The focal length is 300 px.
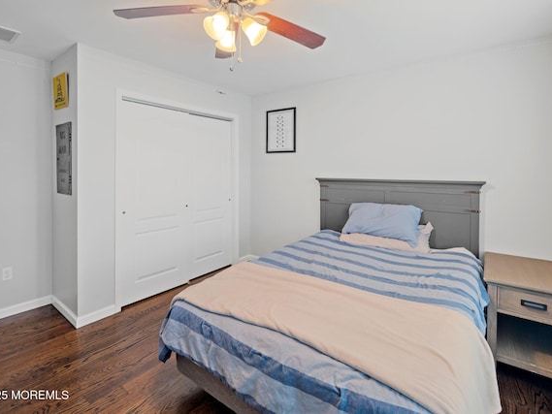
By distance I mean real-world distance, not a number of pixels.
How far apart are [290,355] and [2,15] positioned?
2.77 metres

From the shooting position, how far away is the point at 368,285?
172 centimetres

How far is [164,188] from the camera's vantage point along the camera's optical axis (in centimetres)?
321

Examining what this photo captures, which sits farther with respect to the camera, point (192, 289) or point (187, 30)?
point (187, 30)

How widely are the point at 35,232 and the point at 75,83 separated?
1.44 metres

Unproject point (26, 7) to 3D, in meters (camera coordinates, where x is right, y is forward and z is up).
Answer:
(-1.58, 1.96, 1.27)

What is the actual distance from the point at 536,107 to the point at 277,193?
262cm

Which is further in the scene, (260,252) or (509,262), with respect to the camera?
(260,252)

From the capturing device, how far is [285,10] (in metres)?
1.90

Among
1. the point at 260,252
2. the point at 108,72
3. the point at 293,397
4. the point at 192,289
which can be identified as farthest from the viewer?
the point at 260,252

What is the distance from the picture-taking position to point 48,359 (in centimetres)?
215

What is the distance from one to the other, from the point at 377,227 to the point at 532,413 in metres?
1.48

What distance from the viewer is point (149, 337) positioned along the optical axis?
7.93ft

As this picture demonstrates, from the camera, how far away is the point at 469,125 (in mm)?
2557

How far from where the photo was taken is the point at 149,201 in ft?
10.1

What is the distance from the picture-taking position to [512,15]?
1948mm

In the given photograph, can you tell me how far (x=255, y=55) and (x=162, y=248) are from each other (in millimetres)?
2124

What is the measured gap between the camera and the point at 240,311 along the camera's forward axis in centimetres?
144

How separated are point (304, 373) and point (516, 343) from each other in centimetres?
175

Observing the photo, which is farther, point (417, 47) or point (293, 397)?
point (417, 47)

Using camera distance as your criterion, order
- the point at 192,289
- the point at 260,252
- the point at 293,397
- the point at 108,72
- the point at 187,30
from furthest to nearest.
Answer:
the point at 260,252 > the point at 108,72 > the point at 187,30 > the point at 192,289 > the point at 293,397

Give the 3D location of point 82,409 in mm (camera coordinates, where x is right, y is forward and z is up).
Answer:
(-1064, 1696, -1119)

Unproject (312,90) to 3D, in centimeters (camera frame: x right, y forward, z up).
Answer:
(43, 347, 134)
